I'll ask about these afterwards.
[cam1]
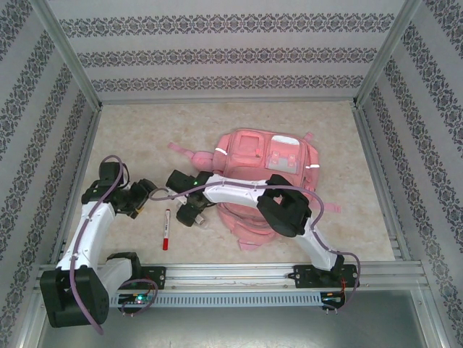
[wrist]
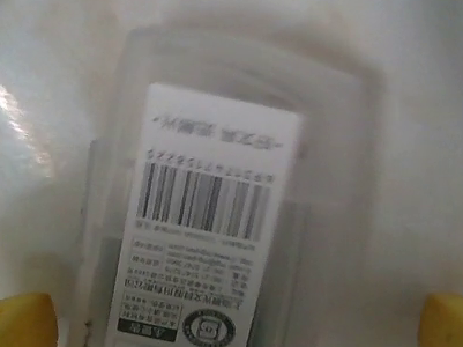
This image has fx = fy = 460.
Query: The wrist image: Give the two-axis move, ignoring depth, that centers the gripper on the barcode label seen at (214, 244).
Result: Left by 0.4 cm / up by 2.5 cm.
